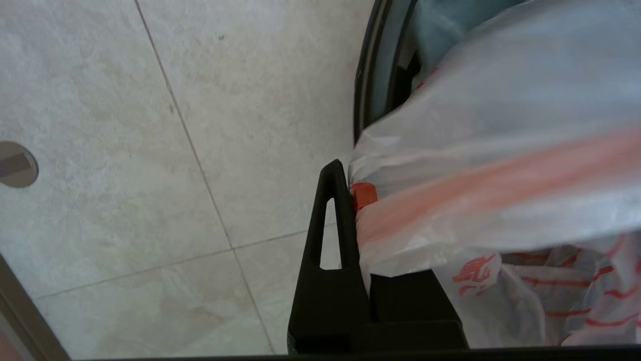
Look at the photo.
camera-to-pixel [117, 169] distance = 40 cm
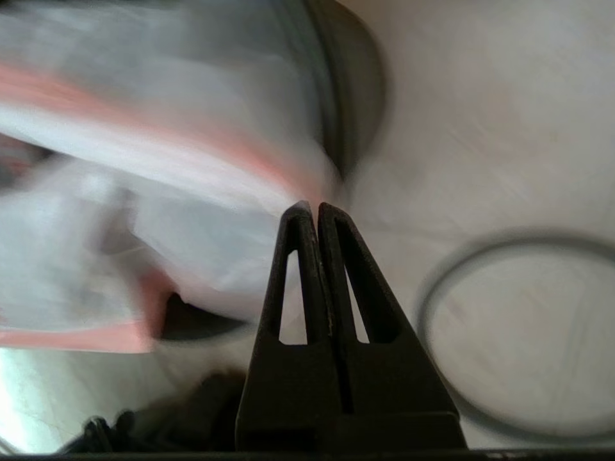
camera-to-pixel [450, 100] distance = 36 cm
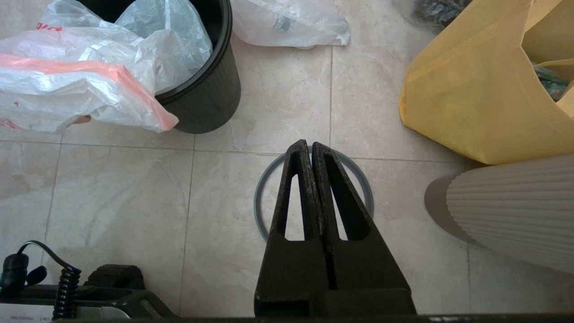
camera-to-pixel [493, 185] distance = 43 cm
